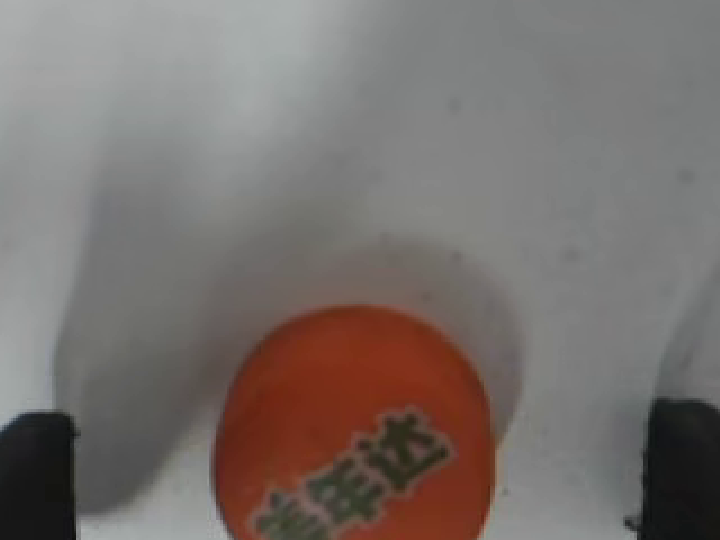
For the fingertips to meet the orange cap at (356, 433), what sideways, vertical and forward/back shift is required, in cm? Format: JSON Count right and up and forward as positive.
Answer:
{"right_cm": -0.1, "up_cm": 1.6, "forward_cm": -1.2}
